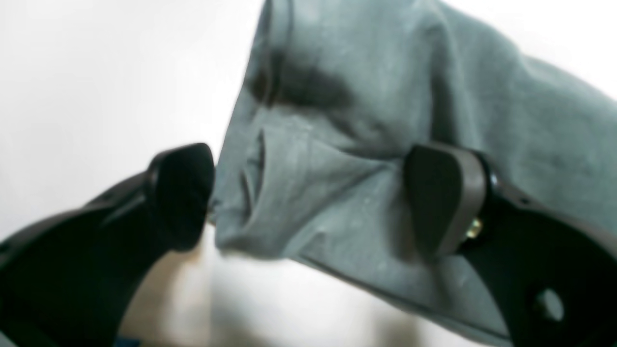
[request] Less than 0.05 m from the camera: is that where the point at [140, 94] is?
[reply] No.
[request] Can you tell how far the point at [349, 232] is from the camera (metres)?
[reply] 0.103 m.
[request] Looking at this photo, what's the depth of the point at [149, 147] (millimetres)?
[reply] 114 mm.
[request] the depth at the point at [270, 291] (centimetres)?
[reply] 12.8 cm.
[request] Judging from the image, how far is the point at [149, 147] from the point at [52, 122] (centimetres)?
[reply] 4.2 cm.
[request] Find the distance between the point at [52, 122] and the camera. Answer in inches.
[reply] 4.4 in.
